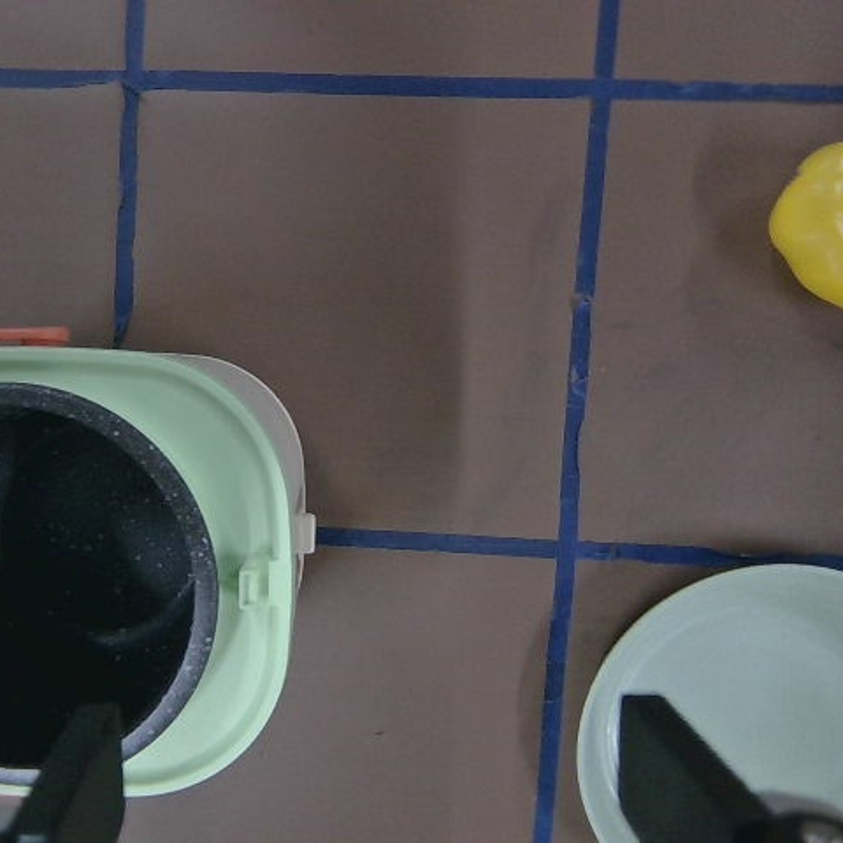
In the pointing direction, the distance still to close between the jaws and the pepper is 9.0 inches.
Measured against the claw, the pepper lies right.
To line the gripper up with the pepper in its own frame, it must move 5.3 inches up.
